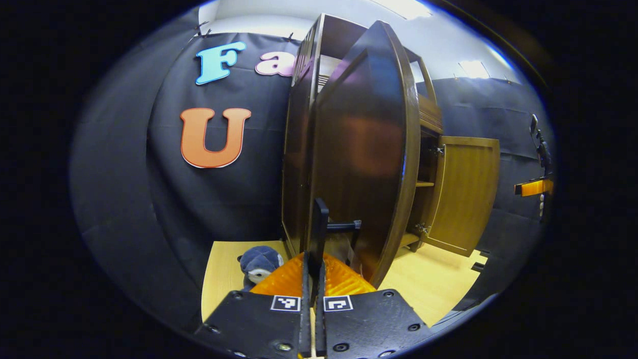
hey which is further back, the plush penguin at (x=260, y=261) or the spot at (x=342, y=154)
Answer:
the plush penguin at (x=260, y=261)
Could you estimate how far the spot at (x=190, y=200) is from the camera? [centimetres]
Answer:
52.9 centimetres
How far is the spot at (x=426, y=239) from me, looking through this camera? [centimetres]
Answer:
54.1 centimetres
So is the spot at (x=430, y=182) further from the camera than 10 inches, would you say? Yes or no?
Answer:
yes
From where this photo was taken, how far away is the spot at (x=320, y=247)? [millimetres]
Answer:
112 millimetres
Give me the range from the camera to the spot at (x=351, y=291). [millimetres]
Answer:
73 millimetres
